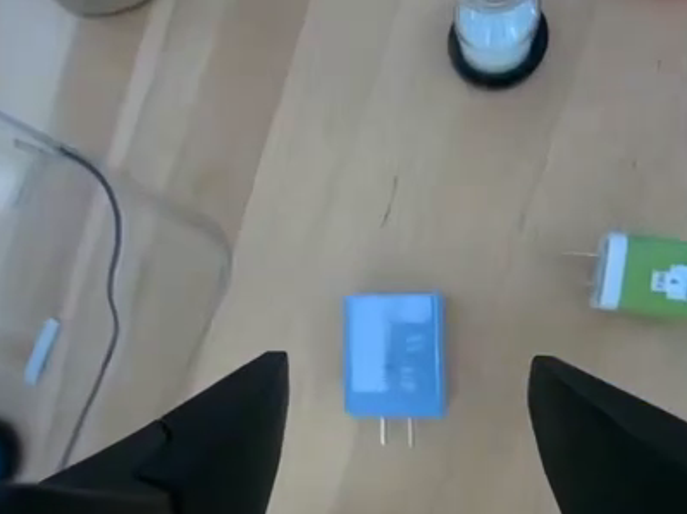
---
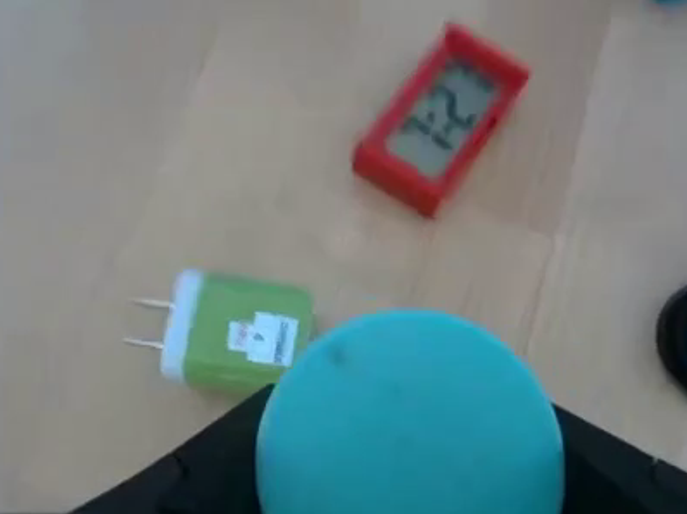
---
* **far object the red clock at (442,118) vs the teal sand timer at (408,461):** The red clock.
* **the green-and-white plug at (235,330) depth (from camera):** 151 mm.
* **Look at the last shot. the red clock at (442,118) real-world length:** 64 mm.
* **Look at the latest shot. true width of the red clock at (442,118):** 35 mm.
